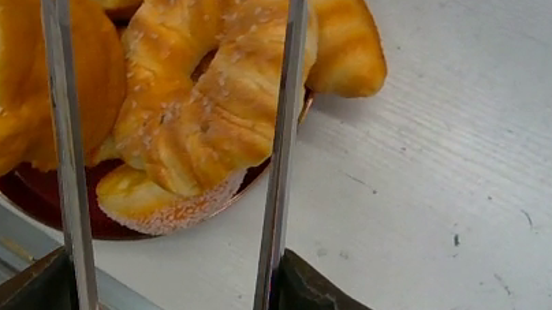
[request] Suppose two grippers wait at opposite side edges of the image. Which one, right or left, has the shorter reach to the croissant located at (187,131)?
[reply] left
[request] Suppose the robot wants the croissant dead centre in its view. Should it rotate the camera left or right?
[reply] left
